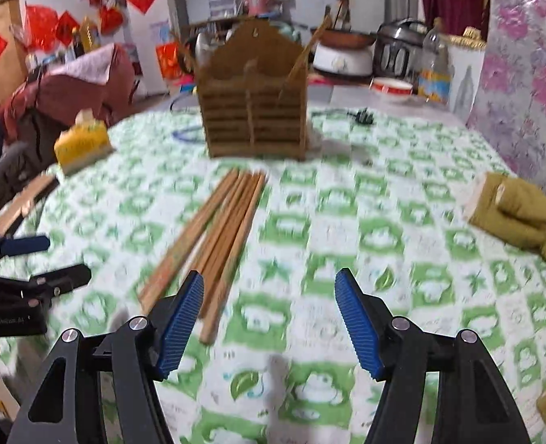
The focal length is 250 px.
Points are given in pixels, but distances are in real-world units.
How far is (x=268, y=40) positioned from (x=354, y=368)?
0.379 meters

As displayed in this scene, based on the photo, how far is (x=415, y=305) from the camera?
0.164 m

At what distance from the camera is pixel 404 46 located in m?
0.601

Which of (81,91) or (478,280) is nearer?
(478,280)

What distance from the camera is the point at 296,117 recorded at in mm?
301

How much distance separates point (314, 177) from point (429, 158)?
20.7 cm

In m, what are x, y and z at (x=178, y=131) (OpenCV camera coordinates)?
(-0.188, -0.177, 0.447)

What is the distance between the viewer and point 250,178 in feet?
0.998

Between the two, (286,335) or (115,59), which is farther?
(115,59)

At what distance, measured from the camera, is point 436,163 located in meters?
0.321

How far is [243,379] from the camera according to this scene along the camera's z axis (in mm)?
135

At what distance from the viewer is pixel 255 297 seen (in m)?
0.184

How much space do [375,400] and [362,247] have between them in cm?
13.1

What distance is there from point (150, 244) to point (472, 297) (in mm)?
306

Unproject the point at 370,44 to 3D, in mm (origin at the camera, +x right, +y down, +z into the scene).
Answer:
(344, -615, 660)

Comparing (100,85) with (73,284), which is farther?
(100,85)

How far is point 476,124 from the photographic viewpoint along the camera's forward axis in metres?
0.501

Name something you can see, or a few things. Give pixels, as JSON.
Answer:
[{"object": "pink-flowered sheet", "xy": [537, 71]}]
